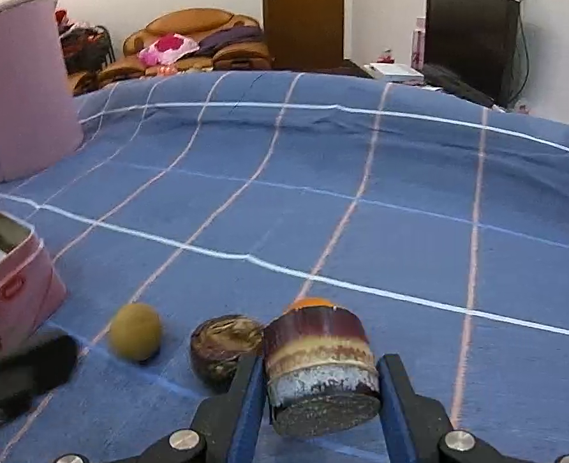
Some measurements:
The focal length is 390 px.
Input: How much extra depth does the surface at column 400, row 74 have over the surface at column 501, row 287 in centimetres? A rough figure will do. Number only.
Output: 172
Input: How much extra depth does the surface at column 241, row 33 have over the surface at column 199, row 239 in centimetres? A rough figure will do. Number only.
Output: 300
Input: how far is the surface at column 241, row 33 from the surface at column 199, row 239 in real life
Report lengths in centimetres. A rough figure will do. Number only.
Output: 353
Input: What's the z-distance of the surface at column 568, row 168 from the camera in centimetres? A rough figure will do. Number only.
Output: 25
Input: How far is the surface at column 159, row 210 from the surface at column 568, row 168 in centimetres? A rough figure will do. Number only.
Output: 32
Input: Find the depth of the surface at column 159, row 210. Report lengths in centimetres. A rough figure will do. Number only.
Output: 29
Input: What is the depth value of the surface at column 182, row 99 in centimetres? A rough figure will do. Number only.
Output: 40
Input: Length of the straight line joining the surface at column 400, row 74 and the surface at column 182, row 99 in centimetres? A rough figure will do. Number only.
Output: 182
